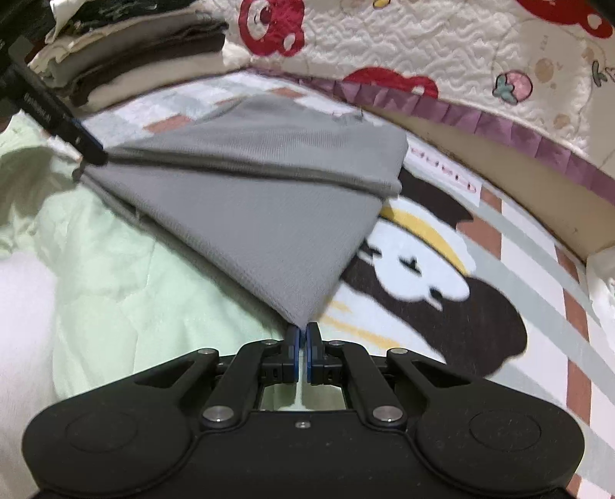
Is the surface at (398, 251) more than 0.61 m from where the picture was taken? no
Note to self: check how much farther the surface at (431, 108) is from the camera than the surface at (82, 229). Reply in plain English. Looks like 0.262 m.
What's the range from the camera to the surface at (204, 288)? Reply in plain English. I'd say 0.167 m.
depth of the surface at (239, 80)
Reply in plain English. 0.497 m or so.
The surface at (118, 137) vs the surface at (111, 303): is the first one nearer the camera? no
